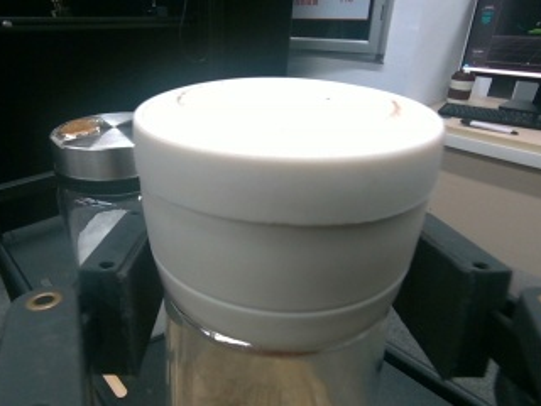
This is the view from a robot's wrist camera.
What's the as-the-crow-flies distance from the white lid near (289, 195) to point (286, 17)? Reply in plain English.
Roughly 135.1 cm in a straight line.
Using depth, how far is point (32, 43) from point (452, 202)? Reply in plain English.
About 132.7 cm, straight-line.
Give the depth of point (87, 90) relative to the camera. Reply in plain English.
I'd estimate 116.7 cm.
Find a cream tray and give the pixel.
The camera can't see the cream tray from here.
